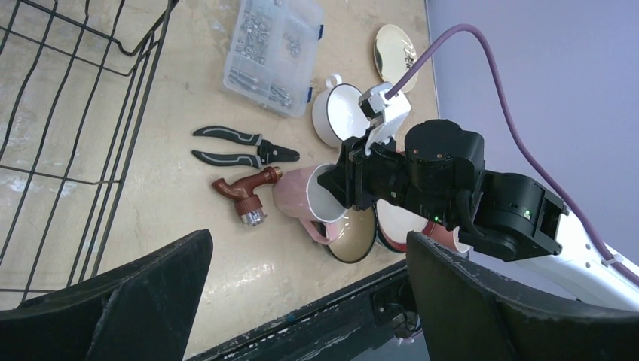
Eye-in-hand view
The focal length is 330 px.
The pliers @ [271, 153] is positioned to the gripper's left.
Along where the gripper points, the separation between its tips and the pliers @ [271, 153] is 300 millimetres.
